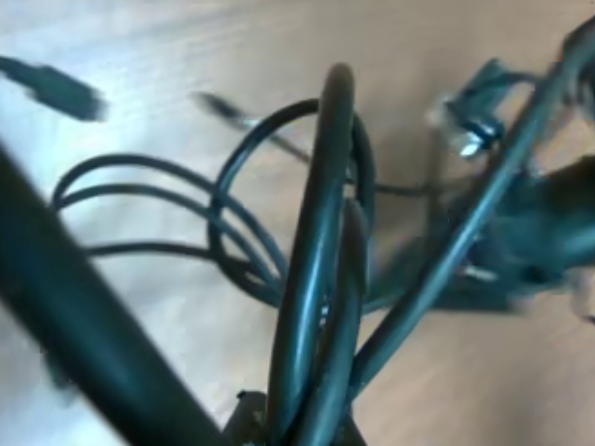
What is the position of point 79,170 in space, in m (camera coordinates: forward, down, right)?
(0.360, -0.032, -0.133)

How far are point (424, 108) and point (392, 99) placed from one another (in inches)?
1.34

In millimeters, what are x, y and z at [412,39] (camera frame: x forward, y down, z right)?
(484, -151, 95)

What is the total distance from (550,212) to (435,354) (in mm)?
212

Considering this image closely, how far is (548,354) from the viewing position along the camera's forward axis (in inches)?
21.71

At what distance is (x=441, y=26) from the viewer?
0.498m

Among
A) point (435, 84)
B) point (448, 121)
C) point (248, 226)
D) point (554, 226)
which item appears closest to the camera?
point (554, 226)

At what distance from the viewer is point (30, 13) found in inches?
13.74

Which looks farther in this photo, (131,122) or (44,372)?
(131,122)

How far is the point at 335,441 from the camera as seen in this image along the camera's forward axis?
7.6cm

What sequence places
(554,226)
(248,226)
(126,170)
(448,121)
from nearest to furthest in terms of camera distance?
(554,226)
(448,121)
(126,170)
(248,226)

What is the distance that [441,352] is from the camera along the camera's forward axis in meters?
0.490

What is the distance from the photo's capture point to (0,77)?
1.119 feet

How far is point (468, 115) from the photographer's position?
1.114 feet

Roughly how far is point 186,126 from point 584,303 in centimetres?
42.6

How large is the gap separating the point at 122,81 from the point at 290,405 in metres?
0.332

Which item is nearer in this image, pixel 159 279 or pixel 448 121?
pixel 448 121

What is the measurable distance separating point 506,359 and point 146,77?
1.263 ft

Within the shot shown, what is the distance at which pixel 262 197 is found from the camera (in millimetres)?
417

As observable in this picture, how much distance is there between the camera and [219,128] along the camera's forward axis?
15.86 inches

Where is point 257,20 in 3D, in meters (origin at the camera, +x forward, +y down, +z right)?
(0.418, -0.143, -0.028)

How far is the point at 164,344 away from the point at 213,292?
0.046 metres

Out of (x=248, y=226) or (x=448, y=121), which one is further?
(x=248, y=226)
